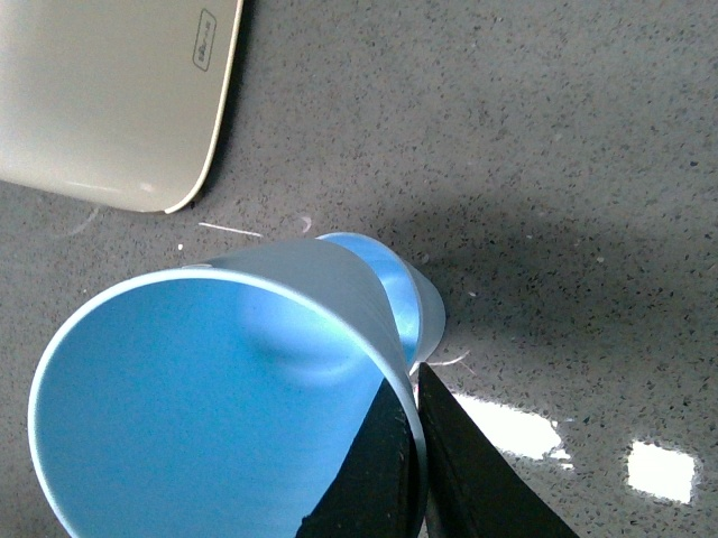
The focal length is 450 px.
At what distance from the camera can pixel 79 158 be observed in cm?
25.3

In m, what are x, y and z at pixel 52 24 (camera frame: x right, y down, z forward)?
(-0.154, -0.125, 0.221)

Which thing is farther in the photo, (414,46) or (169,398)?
(414,46)

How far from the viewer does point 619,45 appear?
9.07 inches

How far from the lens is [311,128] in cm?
31.0

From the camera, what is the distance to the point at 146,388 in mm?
118

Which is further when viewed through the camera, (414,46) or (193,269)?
(414,46)

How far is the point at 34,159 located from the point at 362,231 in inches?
7.40

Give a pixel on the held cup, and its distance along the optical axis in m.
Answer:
(224,393), 0.149 m

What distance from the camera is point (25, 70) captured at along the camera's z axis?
0.215m

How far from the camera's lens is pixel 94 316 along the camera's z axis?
0.091 m

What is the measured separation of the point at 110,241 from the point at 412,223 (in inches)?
10.93

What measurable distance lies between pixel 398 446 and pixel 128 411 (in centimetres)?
7.6

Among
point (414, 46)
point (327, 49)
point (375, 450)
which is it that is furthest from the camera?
point (327, 49)

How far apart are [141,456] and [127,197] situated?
0.233 m

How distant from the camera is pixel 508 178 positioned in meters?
0.249

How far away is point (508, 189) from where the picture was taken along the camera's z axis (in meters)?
0.248

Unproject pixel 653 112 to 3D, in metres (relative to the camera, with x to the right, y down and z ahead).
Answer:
(0.147, -0.081, 0.221)

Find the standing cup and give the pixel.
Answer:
(394, 294)
